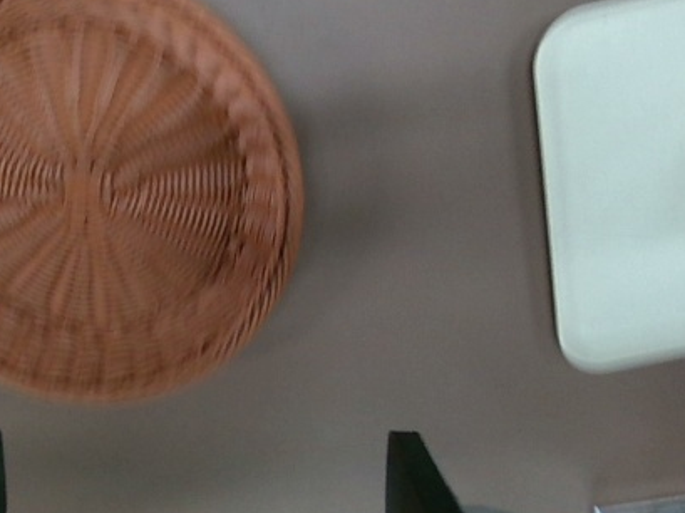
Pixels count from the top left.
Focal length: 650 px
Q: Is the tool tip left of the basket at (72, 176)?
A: No
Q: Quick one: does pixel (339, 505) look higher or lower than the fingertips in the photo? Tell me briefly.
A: In the photo, pixel (339, 505) appears lower than the fingertips.
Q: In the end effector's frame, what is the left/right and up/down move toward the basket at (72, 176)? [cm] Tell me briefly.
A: The gripper should go 10.8 centimeters left and 4.2 centimeters up.
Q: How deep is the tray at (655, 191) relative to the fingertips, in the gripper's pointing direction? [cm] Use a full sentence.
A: The approach depth from the fingertips to the tray at (655, 191) is about 30.3 centimeters.
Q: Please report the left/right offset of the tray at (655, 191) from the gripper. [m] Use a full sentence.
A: The sideways correction needed to align the end effector with the tray at (655, 191) is 0.303 meters right.
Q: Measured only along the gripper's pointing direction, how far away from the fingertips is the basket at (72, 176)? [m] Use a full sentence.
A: The gripper's remaining advance to be level with the basket at (72, 176) is 0.297 meters.
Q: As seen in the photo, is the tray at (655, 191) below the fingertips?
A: No.
